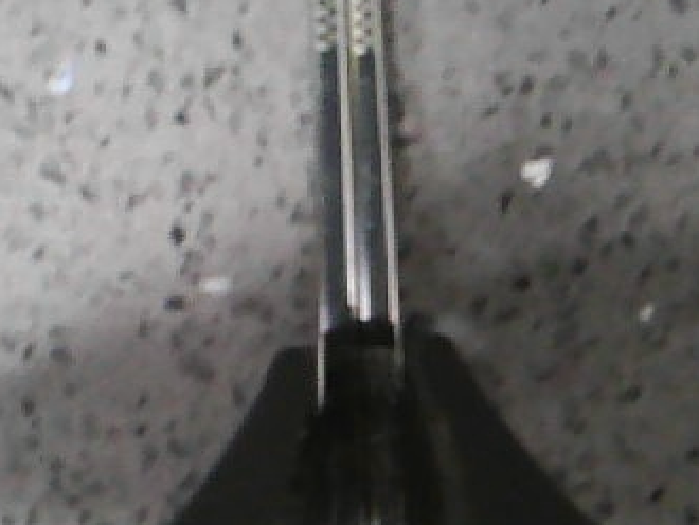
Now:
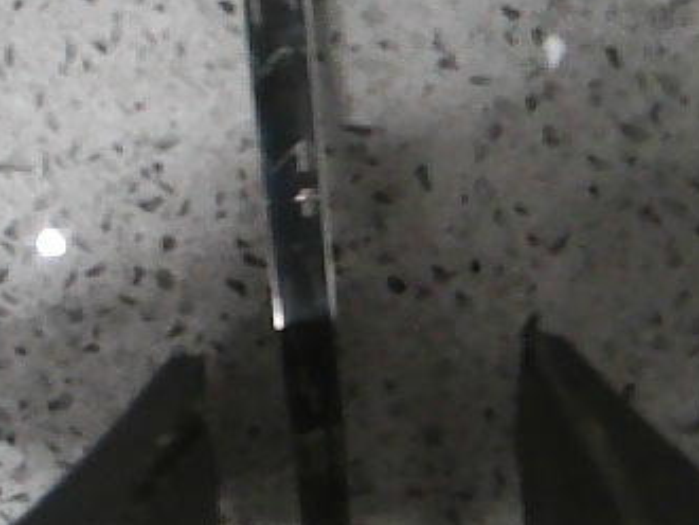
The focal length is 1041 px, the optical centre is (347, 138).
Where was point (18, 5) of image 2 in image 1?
[618, 10]
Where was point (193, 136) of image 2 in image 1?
out of view
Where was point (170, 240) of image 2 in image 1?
out of view
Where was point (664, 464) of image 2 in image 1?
on the gripper
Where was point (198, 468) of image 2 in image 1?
on the gripper
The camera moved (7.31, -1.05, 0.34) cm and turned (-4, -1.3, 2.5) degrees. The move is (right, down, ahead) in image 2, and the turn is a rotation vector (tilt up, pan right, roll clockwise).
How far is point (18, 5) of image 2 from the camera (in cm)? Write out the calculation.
Match in image 1: (618, 10)
Lens distortion: small
With the camera's turn undone = (618, 10) rotated by (4, 1.3, -2.5) degrees = (639, -78)
Disparity in x = 639 - 18 = 621 px
Pixels from centre = 639 - 347 = 292 px
Depth = (focal length * move right - pixels from centre * move ahead) / disparity = (1041 * 7.31 - 292 * 0.34) / 621 = (7609.71 - 99.28) / 621 = 7510.43 / 621 = 12.1 cm
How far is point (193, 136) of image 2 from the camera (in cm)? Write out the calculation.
Match in image 1: out of view, so can't triangulate
Estimated depth ~ 12.3 cm
